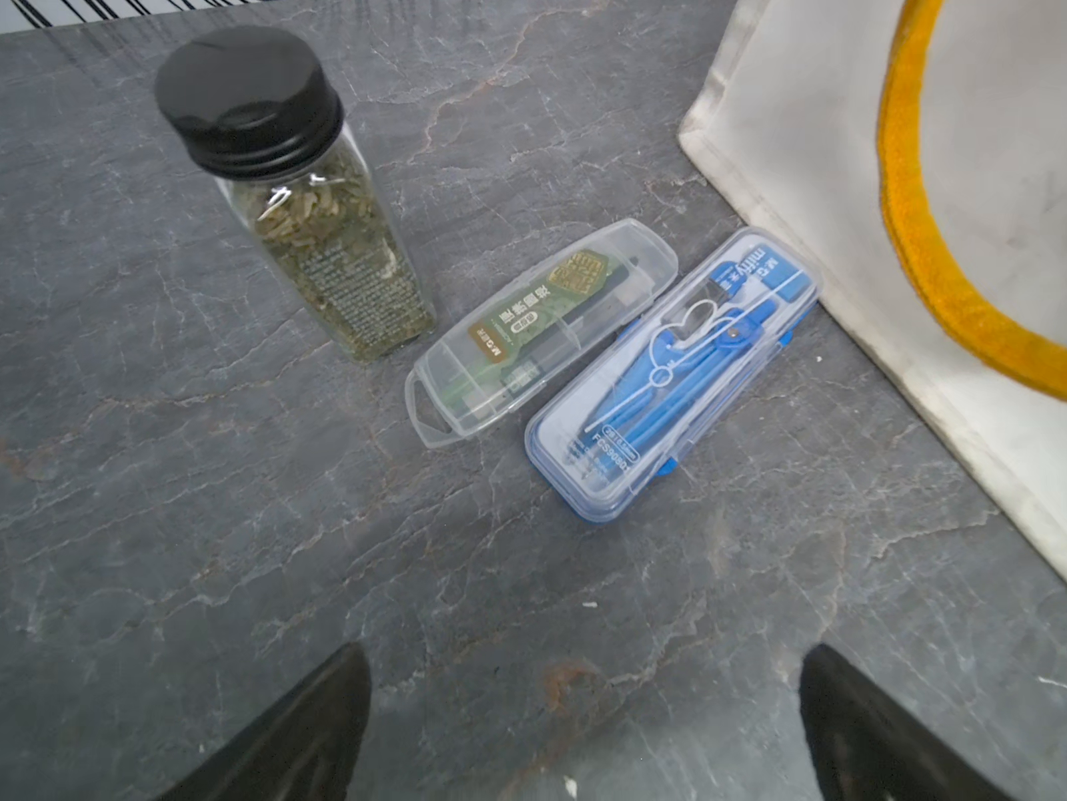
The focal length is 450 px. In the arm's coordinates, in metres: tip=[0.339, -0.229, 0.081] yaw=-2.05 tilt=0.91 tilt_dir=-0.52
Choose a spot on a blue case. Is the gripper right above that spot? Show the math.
Blue case: at (611, 435)
Where the gripper would land: (577, 647)
Gap right in the picture ≈ 0.013 m
Gap up in the picture ≈ 0.071 m
Picture right, in the arm's axes = (cos(yaw), sin(yaw)) = (cos(-2.05), sin(-2.05)) = (-0.461, -0.887)
Picture up, in the arm's axes = (-sin(yaw), cos(yaw)) = (0.887, -0.461)
Move = gap right × picture right + gap up × picture up = 0.013 × (-0.461, -0.887) + 0.071 × (0.887, -0.461) = (0.057, -0.044) m
New position = tip + move = (0.339, -0.229) + (0.057, -0.044) = (0.396, -0.273) m
Length of the move = √(0.057² + (-0.044)²) = 0.072 m
Lined up (within 0.02 m)? 0.072 ≥ 0.02, so no
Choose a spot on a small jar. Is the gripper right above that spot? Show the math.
Small jar: at (247, 98)
Where the gripper would land: (577, 647)
Gap right in the picture ≈ -0.089 m
Gap up in the picture ≈ 0.122 m
Picture right, in the arm's axes = (cos(yaw), sin(yaw)) = (cos(-2.05), sin(-2.05)) = (-0.461, -0.887)
Picture up, in the arm's axes = (-sin(yaw), cos(yaw)) = (0.887, -0.461)
Move = gap right × picture right + gap up × picture up = -0.089 × (-0.461, -0.887) + 0.122 × (0.887, -0.461) = (0.149, 0.023) m
New position = tip + move = (0.339, -0.229) + (0.149, 0.023) = (0.488, -0.206) m
Length of the move = √(0.149² + 0.023²) = 0.151 m
Lined up (within 0.02 m)? 0.151 ≥ 0.02, so no
